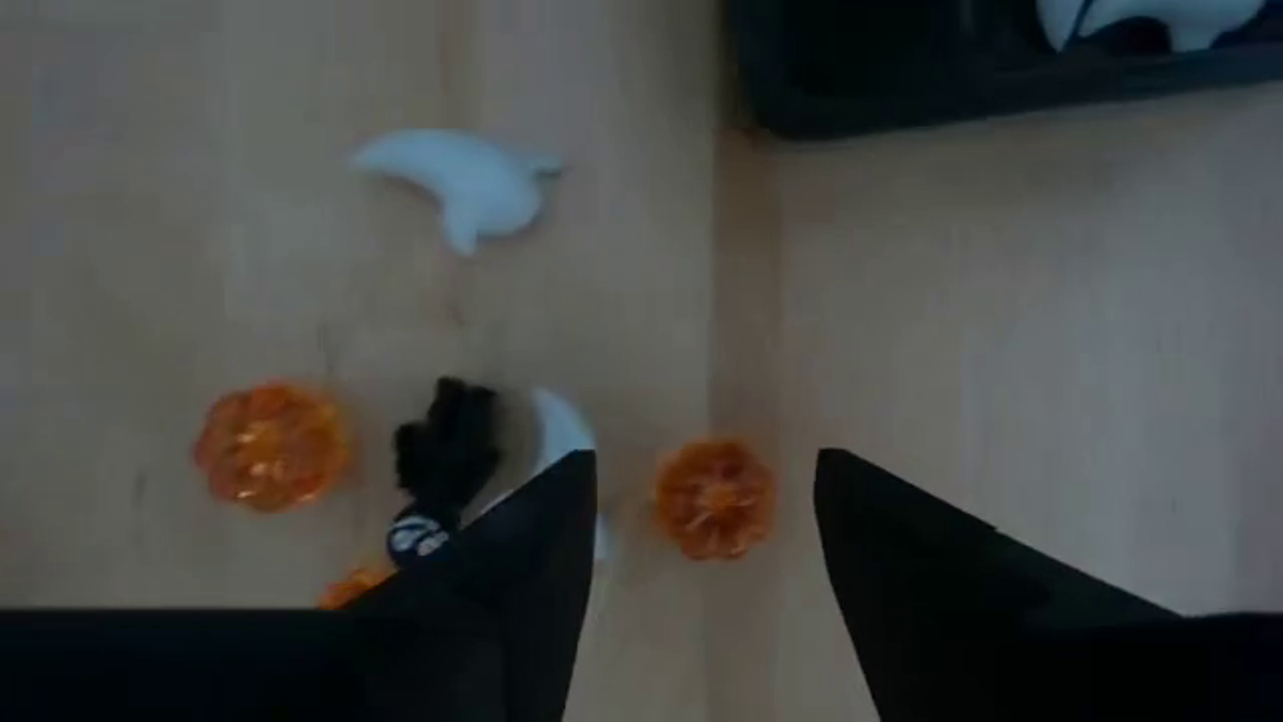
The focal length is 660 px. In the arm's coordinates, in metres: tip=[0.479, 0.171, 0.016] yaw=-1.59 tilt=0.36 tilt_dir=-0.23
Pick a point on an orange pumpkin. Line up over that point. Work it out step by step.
Orange pumpkin: at (714, 498)
Spot straight below the gripper: (691, 460)
Offset right in the image ≈ 0.004 m
Offset up in the image ≈ -0.007 m
Image right, in the arm's axes = (cos(yaw), sin(yaw)) = (cos(-1.59), sin(-1.59)) = (-0.019, -1.000)
Image up, in the arm's axes = (-sin(yaw), cos(yaw)) = (1.000, -0.019)
Move = offset right · image right + offset up · image up = 0.004 · (-0.019, -1.000) + (-0.007) · (1.000, -0.019) = (-0.007, -0.004) m
Target = tip + move = (0.479, 0.171) + (-0.007, -0.004) = (0.472, 0.167) m
Length of the move = √((-0.007)² + (-0.004)²) = 0.008 m
Lined up before the move (within 0.02 m)? 0.008 < 0.02, so yes
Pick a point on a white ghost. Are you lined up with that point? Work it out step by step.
White ghost: at (462, 181)
Spot straight below the gripper: (691, 460)
Offset right in the image ≈ -0.044 m
Offset up in the image ≈ 0.052 m
Image right, in the arm's axes = (cos(yaw), sin(yaw)) = (cos(-1.59), sin(-1.59)) = (-0.019, -1.000)
Image up, in the arm's axes = (-sin(yaw), cos(yaw)) = (1.000, -0.019)
Move = offset right · image right + offset up · image up = -0.044 · (-0.019, -1.000) + 0.052 · (1.000, -0.019) = (0.053, 0.043) m
Target = tip + move = (0.479, 0.171) + (0.053, 0.043) = (0.532, 0.214) m
Length of the move = √(0.053² + 0.043²) = 0.068 m
Lined up (within 0.02 m)? 0.068 ≥ 0.02, so no
